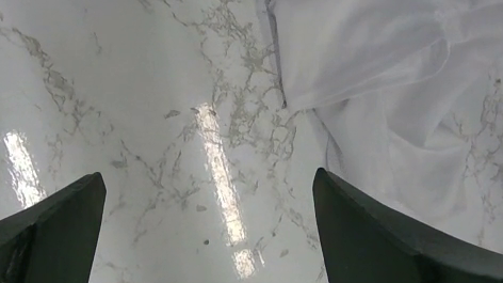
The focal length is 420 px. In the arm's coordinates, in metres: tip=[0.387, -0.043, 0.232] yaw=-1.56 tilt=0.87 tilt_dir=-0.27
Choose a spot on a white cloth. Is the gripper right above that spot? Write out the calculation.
White cloth: at (380, 52)
Spot straight below the gripper: (128, 139)
Error right in the picture ≈ 0.245 m
Error up in the picture ≈ 0.079 m
Picture right, in the arm's axes = (cos(yaw), sin(yaw)) = (cos(-1.56), sin(-1.56)) = (0.011, -1.000)
Picture up, in the arm's axes = (-sin(yaw), cos(yaw)) = (1.000, 0.011)
Move = error right * picture right + error up * picture up = 0.245 * (0.011, -1.000) + 0.079 * (1.000, 0.011) = (0.082, -0.244) m
New position = tip + move = (0.387, -0.043) + (0.082, -0.244) = (0.469, -0.287) m
Distance to move = sqrt(0.082^2 + (-0.244)^2) = 0.257 m
Lined up (within 0.02 m)? 0.257 >= 0.02, so no
